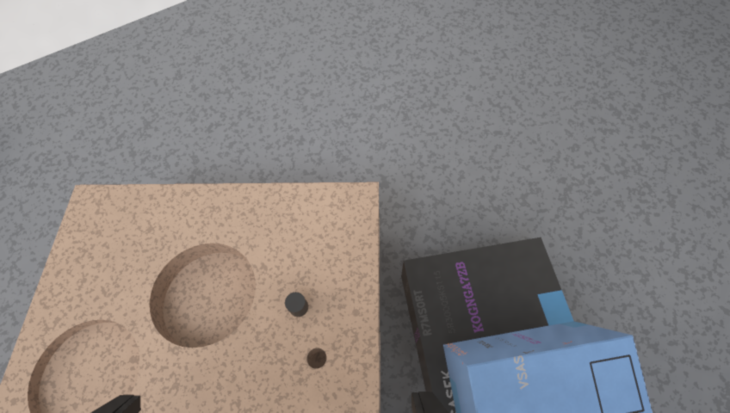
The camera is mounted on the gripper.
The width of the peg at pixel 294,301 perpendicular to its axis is 0.8 centimetres.
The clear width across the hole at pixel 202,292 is 4.5 centimetres.
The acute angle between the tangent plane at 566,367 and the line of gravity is 72 deg.
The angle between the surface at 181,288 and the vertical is 90 deg.
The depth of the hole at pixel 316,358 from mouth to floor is 1.1 centimetres.
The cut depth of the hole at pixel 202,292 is 1.2 centimetres.
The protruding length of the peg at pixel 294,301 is 0.9 centimetres.
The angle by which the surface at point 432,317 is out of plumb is 90 deg.
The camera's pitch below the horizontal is 63 deg.
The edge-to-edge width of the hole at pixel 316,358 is 0.8 centimetres.
